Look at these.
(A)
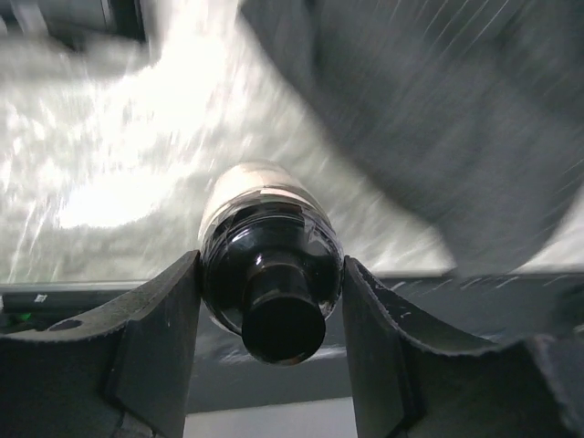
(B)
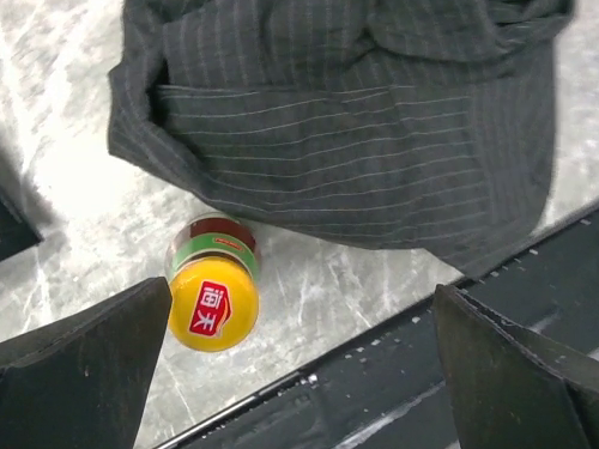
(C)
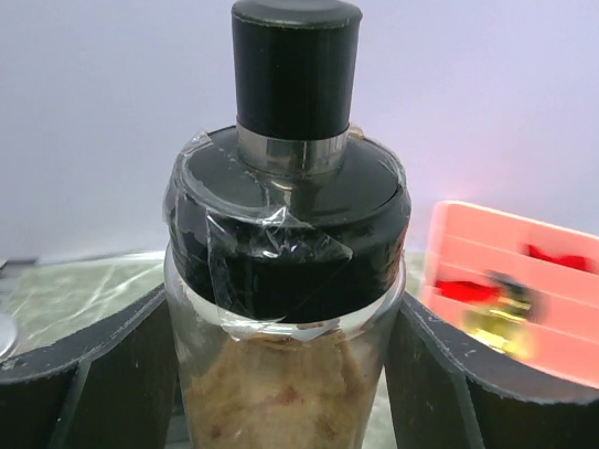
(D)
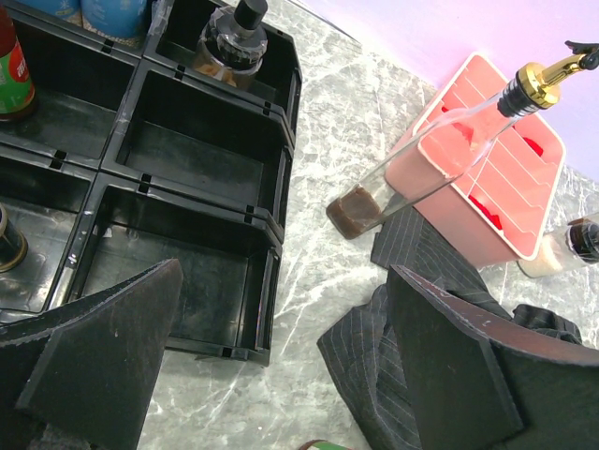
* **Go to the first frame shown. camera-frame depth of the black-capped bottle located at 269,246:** 121 mm
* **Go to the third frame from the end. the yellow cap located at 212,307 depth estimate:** 164 mm
